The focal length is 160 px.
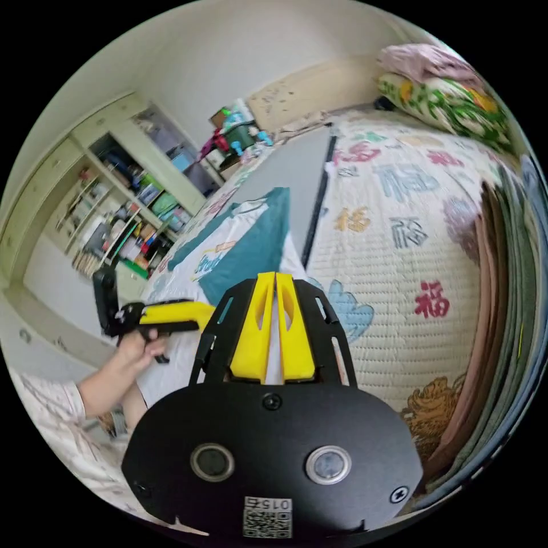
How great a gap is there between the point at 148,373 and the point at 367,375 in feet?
1.771

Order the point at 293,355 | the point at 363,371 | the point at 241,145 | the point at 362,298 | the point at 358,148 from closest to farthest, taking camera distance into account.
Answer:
the point at 293,355 < the point at 363,371 < the point at 362,298 < the point at 358,148 < the point at 241,145

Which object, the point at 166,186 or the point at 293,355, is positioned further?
the point at 166,186

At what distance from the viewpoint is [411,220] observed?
0.214m

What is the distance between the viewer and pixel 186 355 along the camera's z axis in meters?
0.299

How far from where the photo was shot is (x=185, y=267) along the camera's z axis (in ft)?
1.755

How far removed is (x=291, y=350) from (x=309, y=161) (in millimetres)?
677

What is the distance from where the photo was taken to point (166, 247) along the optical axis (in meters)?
2.244

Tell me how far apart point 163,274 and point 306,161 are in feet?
2.759

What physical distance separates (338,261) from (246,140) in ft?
7.415

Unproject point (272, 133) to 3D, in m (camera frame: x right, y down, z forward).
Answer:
(-0.004, -1.632, 1.378)

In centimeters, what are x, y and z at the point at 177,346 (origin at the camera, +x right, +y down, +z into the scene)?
(-22.9, 16.1, 32.9)

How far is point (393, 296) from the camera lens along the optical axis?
18.3 cm

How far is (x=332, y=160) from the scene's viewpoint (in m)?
0.454

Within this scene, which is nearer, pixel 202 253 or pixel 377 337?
pixel 377 337

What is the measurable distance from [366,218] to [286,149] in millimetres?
912

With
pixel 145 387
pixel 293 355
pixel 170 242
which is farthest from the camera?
pixel 170 242

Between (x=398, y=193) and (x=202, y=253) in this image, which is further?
(x=202, y=253)

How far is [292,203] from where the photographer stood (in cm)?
39.6

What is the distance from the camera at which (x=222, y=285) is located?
13.88 inches

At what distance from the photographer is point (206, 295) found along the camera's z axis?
0.368 m

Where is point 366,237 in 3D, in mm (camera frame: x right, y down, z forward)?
(165, -73, 249)

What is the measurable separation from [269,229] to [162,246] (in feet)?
8.591
